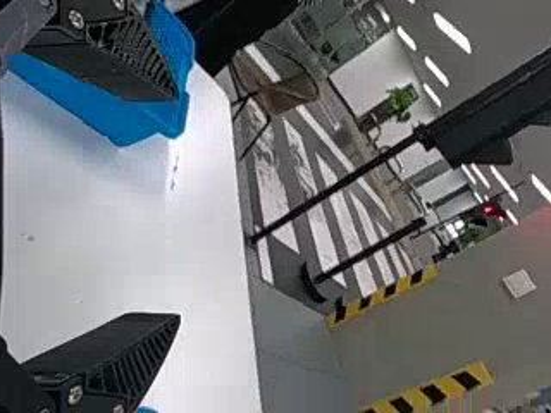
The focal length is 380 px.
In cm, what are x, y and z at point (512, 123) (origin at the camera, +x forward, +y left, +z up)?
(168.3, -114.2, 40.5)

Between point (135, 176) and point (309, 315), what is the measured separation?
2066 millimetres

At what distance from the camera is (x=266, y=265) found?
2.269m

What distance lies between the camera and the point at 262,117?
12.050 feet

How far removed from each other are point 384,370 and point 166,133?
6.883ft

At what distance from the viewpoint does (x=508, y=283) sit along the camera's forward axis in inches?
74.62

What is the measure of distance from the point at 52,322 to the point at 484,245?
227.8 centimetres

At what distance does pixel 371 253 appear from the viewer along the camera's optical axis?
254.9cm

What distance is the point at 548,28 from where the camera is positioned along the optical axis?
124.86 inches

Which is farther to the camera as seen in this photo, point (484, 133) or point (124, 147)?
point (484, 133)

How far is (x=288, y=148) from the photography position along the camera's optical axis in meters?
4.030

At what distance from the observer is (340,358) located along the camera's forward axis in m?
2.313

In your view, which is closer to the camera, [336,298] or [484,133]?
[484,133]

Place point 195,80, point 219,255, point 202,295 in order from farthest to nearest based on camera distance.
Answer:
point 195,80 → point 219,255 → point 202,295

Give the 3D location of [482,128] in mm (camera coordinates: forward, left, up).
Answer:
(1738, -1023, 388)

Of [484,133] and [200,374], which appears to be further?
[484,133]

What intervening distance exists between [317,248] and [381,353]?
1.130m

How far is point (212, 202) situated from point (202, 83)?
13.53 inches

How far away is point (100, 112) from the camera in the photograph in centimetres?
41.9

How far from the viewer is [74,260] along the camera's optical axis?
340 millimetres

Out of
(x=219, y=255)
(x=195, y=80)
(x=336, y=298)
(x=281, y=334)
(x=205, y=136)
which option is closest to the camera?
(x=219, y=255)

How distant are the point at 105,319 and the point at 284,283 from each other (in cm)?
205.7

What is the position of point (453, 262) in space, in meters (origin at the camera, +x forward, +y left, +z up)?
(2.154, -1.076, -0.339)
